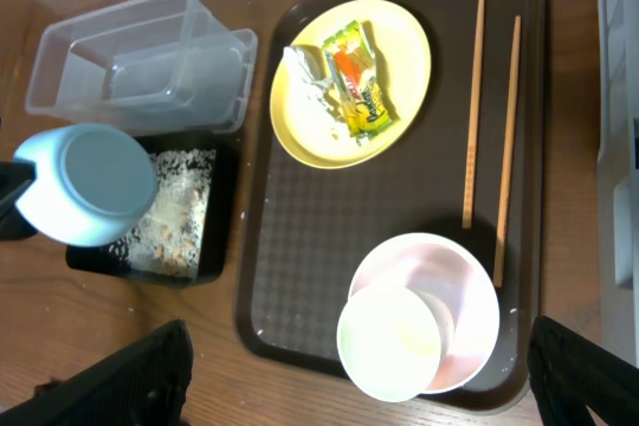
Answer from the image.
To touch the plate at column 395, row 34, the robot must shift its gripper 1.7 inches to the right, 2.9 inches up and 13.9 inches forward.
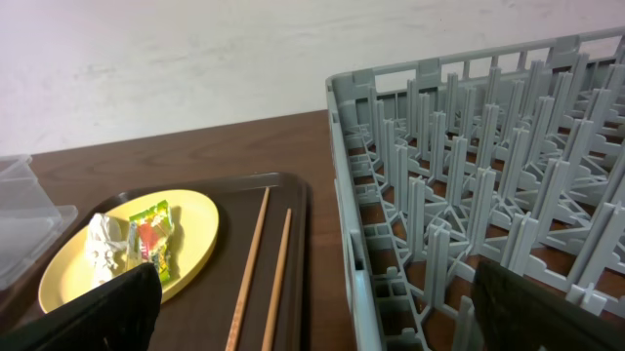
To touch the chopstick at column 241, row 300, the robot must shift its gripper 2.4 inches to the left, 5.8 inches down and 5.3 inches forward.
